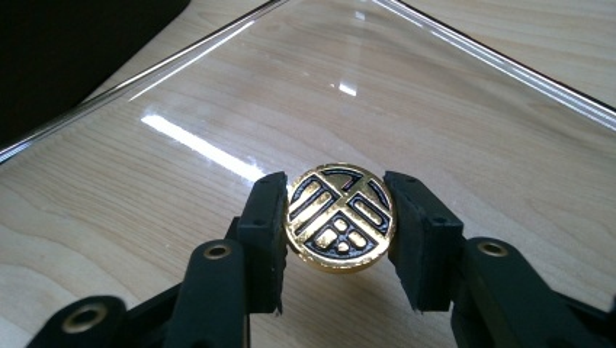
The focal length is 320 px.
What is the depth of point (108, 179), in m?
0.163
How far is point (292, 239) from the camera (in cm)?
8.4
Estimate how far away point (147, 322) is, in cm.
6.1
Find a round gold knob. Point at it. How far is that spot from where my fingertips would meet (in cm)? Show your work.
Where the fingertips would meet: at (332, 192), depth ≈ 11.2 cm
Round gold knob: at (340, 219), depth ≈ 8.5 cm
Forward = object depth - fingertip depth = 8.5 - 11.2 = -2.7 cm
Right of the fingertips ≈ 0.0 cm
Down from the fingertips ≈ 0.6 cm
Distance = √(forward² + right² + down²) = √((-2.7)² + 0.0² + 0.6²) = 2.8 cm
